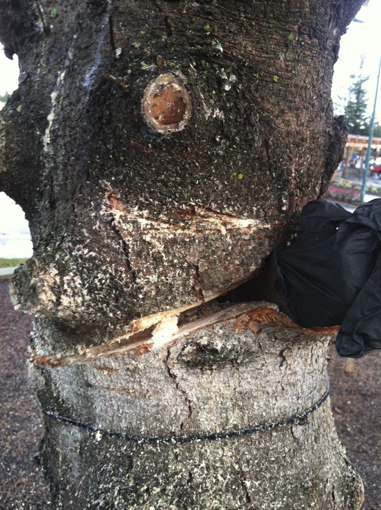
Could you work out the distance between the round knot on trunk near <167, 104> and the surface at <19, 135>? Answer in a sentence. In the real scene, the round knot on trunk near <167, 104> and the surface at <19, 135> are separated by 24.6 centimetres, point to point.
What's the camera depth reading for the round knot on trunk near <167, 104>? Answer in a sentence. The distance between the lens and the round knot on trunk near <167, 104> is 86.4 centimetres.
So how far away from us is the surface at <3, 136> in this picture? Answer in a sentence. The surface at <3, 136> has a depth from the camera of 97.8 centimetres.
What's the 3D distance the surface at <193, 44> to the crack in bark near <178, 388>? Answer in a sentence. The direct distance between the surface at <193, 44> and the crack in bark near <178, 388> works out to 47.1 centimetres.
